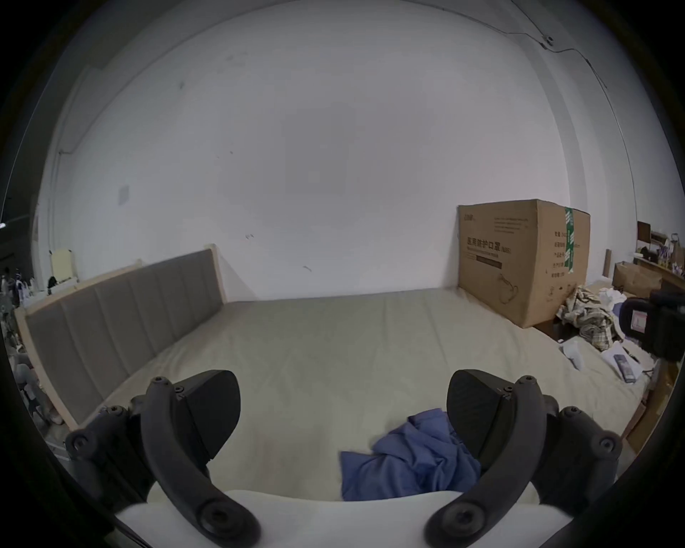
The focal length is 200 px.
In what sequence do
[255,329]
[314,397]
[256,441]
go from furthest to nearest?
[255,329] > [314,397] > [256,441]

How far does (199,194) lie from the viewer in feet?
3.411

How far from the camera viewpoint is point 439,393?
1.315ft

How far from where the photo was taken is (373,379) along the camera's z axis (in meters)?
0.488

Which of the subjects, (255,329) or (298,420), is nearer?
(298,420)

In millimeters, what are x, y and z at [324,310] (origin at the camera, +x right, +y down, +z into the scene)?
(-87, 175, 962)

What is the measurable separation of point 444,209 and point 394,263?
1.444 feet

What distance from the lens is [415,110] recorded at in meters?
0.886

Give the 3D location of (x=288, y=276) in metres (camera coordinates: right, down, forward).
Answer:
(-0.319, 0.011, 1.166)

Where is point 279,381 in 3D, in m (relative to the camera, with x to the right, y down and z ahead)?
(-0.174, 0.296, 0.492)

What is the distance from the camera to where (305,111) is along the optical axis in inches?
35.91

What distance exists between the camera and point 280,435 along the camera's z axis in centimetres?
32.2

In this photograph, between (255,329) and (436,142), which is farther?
(436,142)

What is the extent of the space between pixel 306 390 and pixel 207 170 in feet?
4.454

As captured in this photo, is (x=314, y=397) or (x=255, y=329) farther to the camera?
(x=255, y=329)

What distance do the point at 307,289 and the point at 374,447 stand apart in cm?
96.5

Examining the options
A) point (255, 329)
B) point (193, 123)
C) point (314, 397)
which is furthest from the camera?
point (193, 123)

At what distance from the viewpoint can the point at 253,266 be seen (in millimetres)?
1154

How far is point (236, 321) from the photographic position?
2.927ft

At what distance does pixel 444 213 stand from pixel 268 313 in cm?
112.5

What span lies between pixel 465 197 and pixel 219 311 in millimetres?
1617

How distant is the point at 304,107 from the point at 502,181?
1323mm

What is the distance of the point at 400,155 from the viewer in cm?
97.3
